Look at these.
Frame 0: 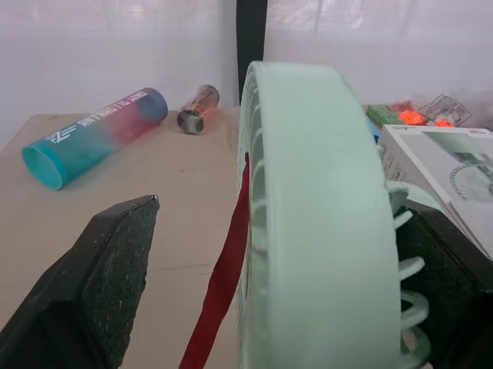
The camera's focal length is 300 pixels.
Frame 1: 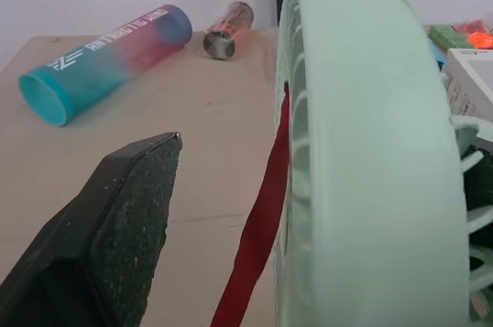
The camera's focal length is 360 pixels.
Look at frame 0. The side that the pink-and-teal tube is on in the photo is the left.
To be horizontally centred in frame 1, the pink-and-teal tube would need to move right.
